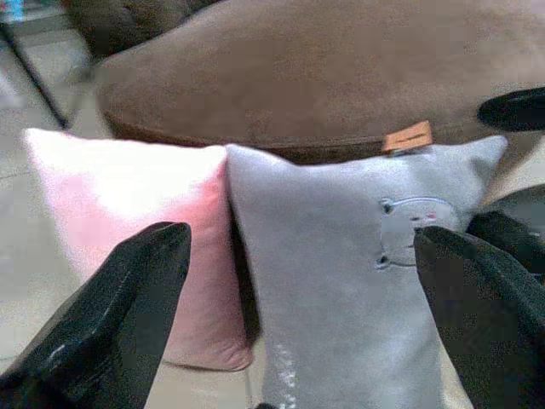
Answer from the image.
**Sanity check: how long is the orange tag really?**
Roughly 0.048 meters.

